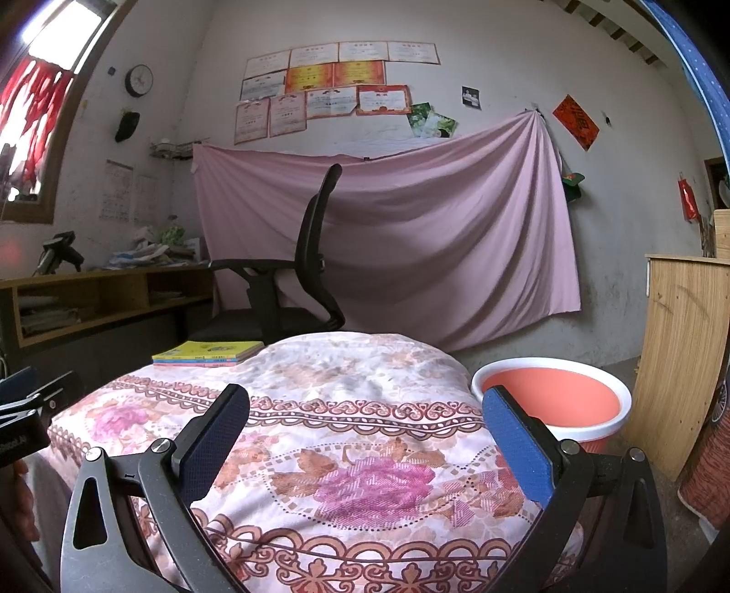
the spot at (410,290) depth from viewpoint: 124 centimeters
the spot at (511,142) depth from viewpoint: 114 centimeters
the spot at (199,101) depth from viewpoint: 118 centimeters
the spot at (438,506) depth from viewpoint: 14 centimeters
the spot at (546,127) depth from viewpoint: 113 centimeters
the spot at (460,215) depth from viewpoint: 118 centimeters
